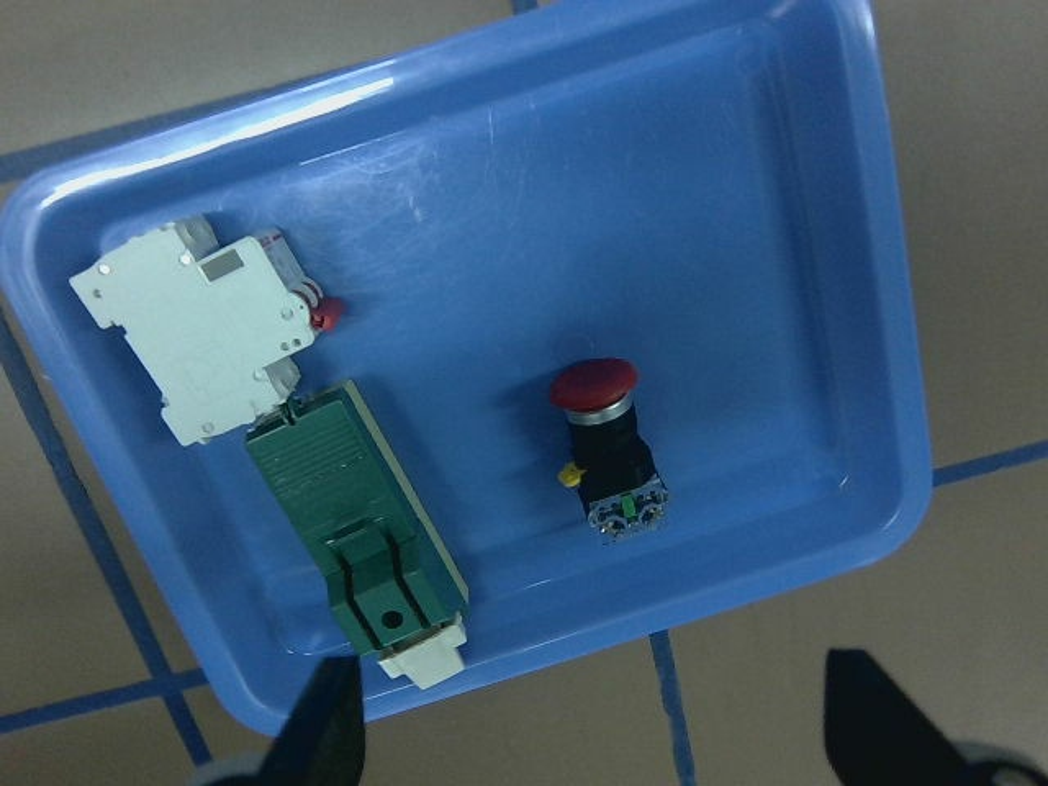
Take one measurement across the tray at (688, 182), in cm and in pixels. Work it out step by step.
Physical size ≈ 26.2 cm
Opposite edges: (406, 55), (592, 650)
Apparent size = sqrt((592 - 406)^2 + (650 - 55)^2) = 623 px
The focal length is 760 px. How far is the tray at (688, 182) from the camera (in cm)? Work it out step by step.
Distance = focal length * physical size / apparent size = 760 * 26.2 / 623 = 32.0 cm
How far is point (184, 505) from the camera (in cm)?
32.3
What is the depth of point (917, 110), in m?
0.32
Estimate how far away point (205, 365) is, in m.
0.28
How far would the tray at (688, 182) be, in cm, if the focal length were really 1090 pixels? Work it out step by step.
Distance = focal length * physical size / apparent size = 1090 * 26.2 / 623 = 45.8 cm
